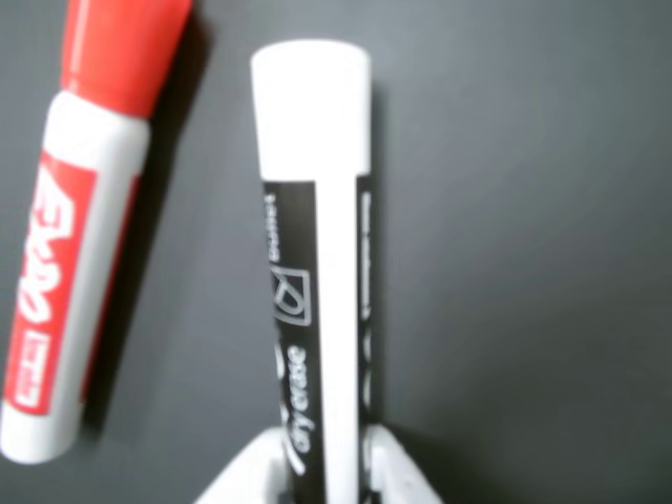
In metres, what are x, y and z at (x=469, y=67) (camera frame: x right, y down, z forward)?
(0.025, -0.036, 0.069)

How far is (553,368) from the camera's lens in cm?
7.6

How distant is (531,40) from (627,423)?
0.08m

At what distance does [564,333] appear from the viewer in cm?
7.4

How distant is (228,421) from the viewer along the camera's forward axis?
3.98 inches

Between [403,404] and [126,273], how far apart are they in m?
0.08

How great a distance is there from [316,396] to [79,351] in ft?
0.21

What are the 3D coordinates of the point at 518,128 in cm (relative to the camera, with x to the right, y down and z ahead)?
(3.5, -2.4, 6.9)

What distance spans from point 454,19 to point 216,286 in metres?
0.08

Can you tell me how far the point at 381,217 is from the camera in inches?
3.10

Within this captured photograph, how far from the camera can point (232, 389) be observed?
9.8 centimetres

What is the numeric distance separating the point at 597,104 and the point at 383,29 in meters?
0.04

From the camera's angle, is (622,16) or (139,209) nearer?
(622,16)

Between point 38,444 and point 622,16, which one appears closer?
point 622,16

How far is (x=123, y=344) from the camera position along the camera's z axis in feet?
0.34

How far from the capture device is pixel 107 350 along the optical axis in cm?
10.7

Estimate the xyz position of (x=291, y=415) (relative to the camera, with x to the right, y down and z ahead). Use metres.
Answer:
(-0.009, 0.032, 0.073)

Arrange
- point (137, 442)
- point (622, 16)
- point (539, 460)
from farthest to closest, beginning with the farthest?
point (137, 442) → point (539, 460) → point (622, 16)

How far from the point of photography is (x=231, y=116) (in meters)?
0.08

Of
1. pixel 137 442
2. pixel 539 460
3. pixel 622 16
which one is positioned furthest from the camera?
pixel 137 442

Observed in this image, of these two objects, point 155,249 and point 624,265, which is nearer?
point 624,265

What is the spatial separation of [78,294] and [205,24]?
0.219ft

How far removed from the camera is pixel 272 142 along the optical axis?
2.41 inches
